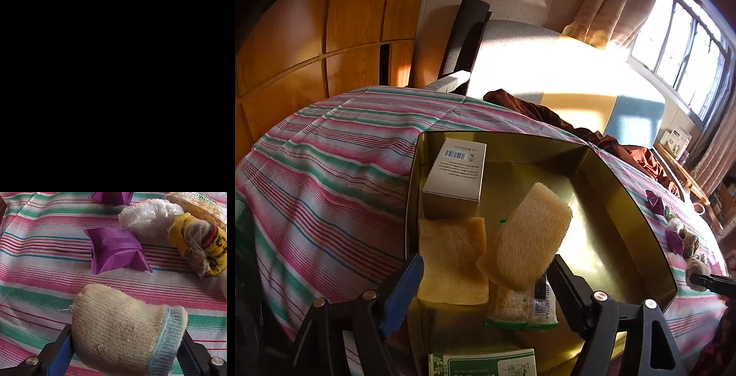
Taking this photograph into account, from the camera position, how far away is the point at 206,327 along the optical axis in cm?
14.4

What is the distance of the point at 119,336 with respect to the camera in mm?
91

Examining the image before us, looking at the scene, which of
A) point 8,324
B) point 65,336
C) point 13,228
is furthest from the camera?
point 13,228

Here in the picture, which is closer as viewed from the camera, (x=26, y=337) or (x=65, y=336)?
(x=65, y=336)

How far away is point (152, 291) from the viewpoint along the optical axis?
16.7 centimetres

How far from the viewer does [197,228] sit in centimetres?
13.5

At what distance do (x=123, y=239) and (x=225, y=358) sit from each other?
0.499ft

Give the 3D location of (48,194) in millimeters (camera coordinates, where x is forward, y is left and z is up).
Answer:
(273, 124, 164)

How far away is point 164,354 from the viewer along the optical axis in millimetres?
83

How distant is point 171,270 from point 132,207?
0.256 feet

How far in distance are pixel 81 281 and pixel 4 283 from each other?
0.369 ft

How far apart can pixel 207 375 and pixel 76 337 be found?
76 millimetres

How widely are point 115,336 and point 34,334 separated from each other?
10.6 cm

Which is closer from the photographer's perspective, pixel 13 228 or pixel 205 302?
pixel 205 302

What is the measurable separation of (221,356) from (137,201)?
0.730ft

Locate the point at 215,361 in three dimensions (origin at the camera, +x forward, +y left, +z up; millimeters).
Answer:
(68, -50, -39)

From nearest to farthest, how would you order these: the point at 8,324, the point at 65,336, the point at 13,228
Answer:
the point at 65,336
the point at 8,324
the point at 13,228

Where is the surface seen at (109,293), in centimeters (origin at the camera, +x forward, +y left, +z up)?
(10.9, 0.2, -0.6)

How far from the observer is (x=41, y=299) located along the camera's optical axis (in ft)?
0.570

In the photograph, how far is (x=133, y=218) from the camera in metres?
0.168

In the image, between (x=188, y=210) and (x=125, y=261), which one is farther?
(x=188, y=210)

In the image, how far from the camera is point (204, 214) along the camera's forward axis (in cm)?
18.6

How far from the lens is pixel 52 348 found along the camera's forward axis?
0.086 metres
